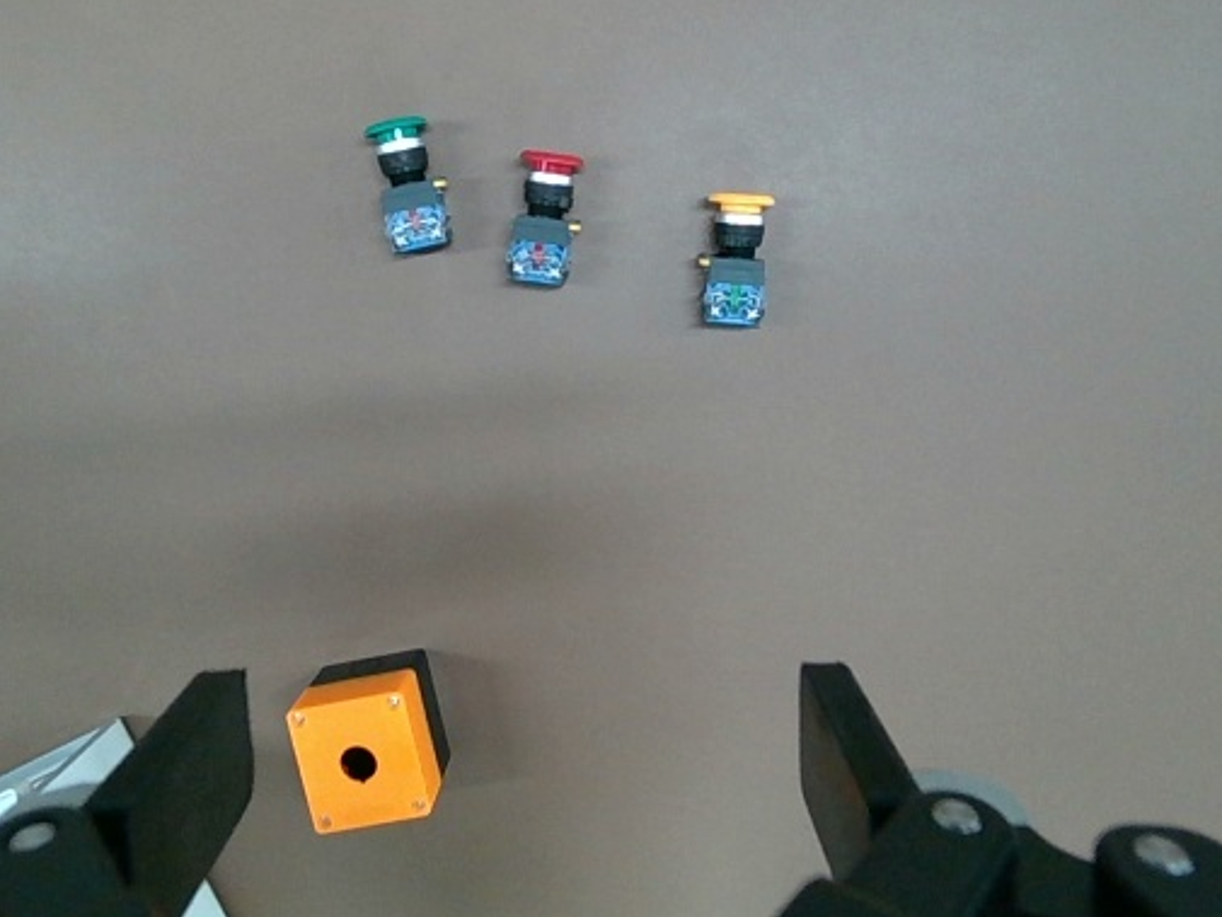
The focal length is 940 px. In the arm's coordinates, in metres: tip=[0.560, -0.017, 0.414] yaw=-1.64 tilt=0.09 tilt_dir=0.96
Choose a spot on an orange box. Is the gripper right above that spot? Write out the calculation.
Orange box: pixel (366, 741)
Going straight down, the gripper lands at: (615, 391)
Offset right in the picture ≈ -0.147 m
Offset up in the picture ≈ -0.199 m
Picture right, in the arm's axes = (cos(yaw), sin(yaw)) = (cos(-1.64), sin(-1.64)) = (-0.069, -0.998)
Picture up, in the arm's axes = (-sin(yaw), cos(yaw)) = (0.998, -0.069)
Move = offset right * picture right + offset up * picture up = -0.147 * (-0.069, -0.998) + (-0.199) * (0.998, -0.069) = (-0.188, 0.160) m
Target = tip + move = (0.560, -0.017) + (-0.188, 0.160) = (0.372, 0.143) m
Distance to move = sqrt((-0.188)^2 + 0.160^2) = 0.247 m
Lined up (within 0.02 m)? 0.247 >= 0.02, so no
